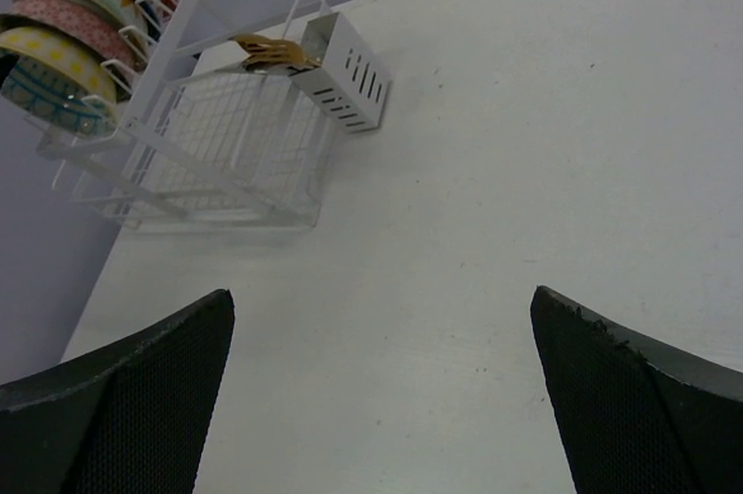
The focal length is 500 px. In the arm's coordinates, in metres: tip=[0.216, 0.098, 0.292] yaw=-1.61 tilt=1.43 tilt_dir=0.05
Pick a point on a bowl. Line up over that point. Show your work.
Bowl: pixel (55, 73)
Going straight down, the gripper lands at: (592, 423)
Gap right in the image ~ -0.324 m
Gap up in the image ~ 0.265 m
Image right, in the arm's axes = (cos(yaw), sin(yaw)) = (cos(-1.61), sin(-1.61)) = (-0.039, -0.999)
Image up, in the arm's axes = (-sin(yaw), cos(yaw)) = (0.999, -0.039)
Move = gap right * image right + gap up * image up = -0.324 * (-0.039, -0.999) + 0.265 * (0.999, -0.039) = (0.277, 0.313) m
New position = tip + move = (0.216, 0.098) + (0.277, 0.313) = (0.493, 0.411) m
Length of the move = sqrt(0.277**2 + 0.313**2) = 0.418 m
Lined up before moving (within 0.02 m)? 0.418 >= 0.02, so no
